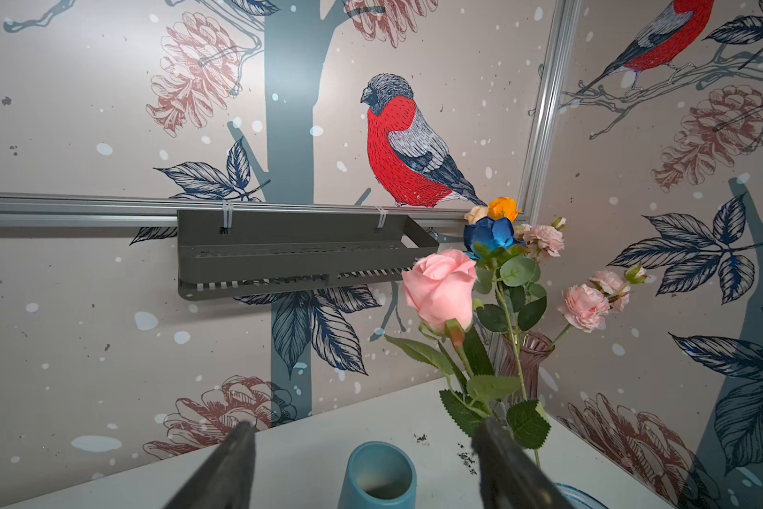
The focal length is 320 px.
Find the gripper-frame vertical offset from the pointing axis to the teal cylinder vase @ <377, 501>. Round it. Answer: 23 centimetres down
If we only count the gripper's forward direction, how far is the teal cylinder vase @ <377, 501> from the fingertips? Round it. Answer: Approx. 10 centimetres
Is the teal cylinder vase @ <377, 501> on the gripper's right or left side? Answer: Right
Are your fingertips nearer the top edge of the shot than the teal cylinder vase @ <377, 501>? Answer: Yes
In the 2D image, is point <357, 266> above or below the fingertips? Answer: Above
